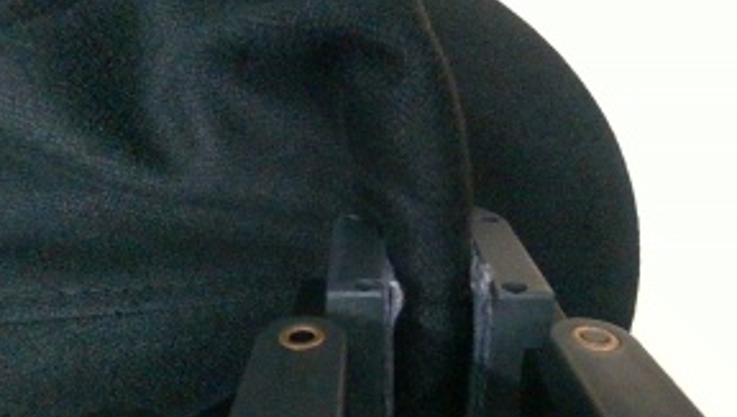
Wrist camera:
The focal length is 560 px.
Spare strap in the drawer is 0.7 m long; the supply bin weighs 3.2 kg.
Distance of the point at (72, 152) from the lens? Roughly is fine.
13 cm
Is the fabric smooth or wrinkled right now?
Wrinkled
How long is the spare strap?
The spare strap is 0.7 m long.
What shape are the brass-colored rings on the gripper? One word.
Round
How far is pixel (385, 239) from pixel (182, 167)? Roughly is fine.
6 cm
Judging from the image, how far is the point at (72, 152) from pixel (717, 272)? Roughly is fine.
19 cm
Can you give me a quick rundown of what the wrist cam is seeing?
Dark, wrinkled fabric fills most of the view, with a rounded dark edge on the right against a bright white background. Two dark gripper fingers come up from the bottom with a fold of the fabric between them.
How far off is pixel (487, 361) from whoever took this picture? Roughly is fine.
8 cm
